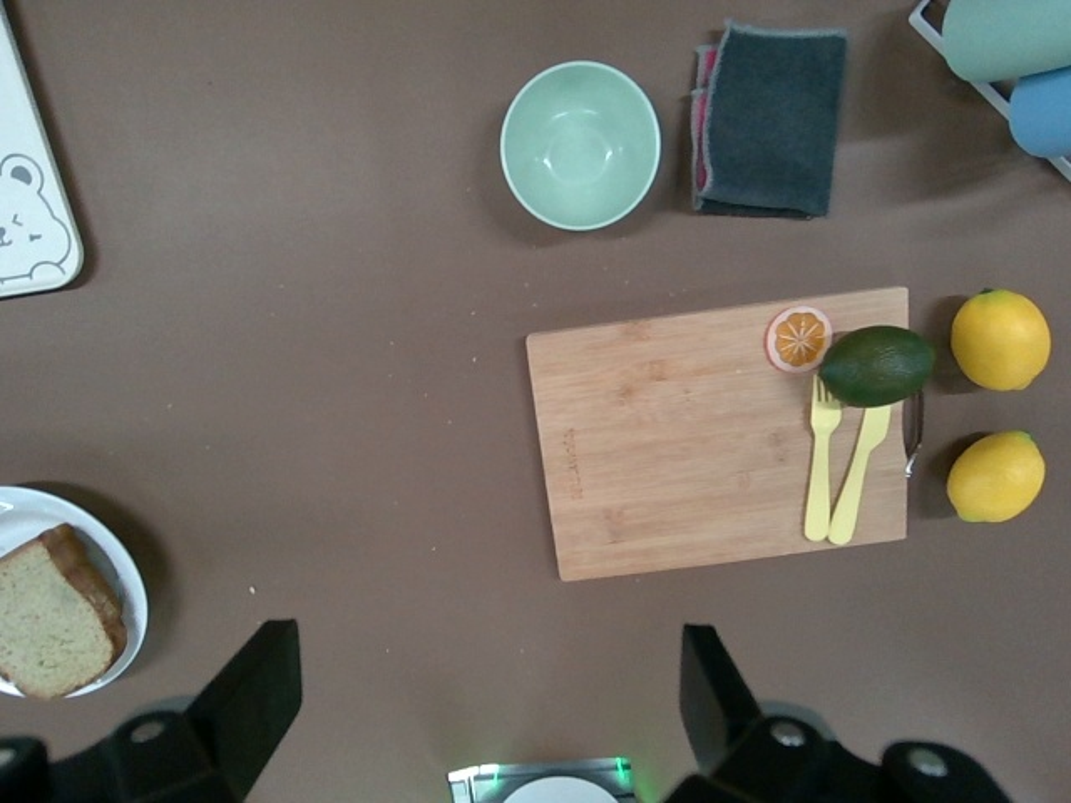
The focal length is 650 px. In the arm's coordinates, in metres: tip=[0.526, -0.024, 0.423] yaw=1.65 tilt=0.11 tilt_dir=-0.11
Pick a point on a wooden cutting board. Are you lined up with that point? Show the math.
Wooden cutting board: pixel (675, 435)
Going straight down, the gripper lands at: (531, 366)
Offset right in the image ≈ 0.127 m
Offset up in the image ≈ -0.063 m
Image right, in the arm's axes = (cos(yaw), sin(yaw)) = (cos(1.65), sin(1.65)) = (-0.079, 0.997)
Image up, in the arm's axes = (-sin(yaw), cos(yaw)) = (-0.997, -0.079)
Move = offset right × image right + offset up × image up = 0.127 × (-0.079, 0.997) + (-0.063) × (-0.997, -0.079) = (0.053, 0.132) m
Target = tip + move = (0.526, -0.024) + (0.053, 0.132) = (0.579, 0.108) m
Length of the move = √(0.053² + 0.132²) = 0.142 m
Lined up (within 0.02 m)? 0.142 ≥ 0.02, so no
